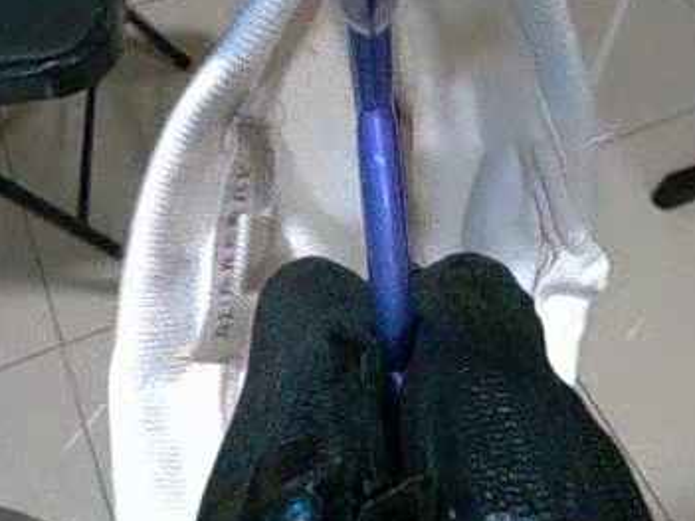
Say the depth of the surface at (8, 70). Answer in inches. 28.3 in
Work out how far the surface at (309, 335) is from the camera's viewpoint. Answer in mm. 78 mm
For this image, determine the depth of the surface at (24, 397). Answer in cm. 97.1 cm
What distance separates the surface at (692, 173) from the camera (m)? 1.047 m
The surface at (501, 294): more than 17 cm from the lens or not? No
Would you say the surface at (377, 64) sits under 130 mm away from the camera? Yes
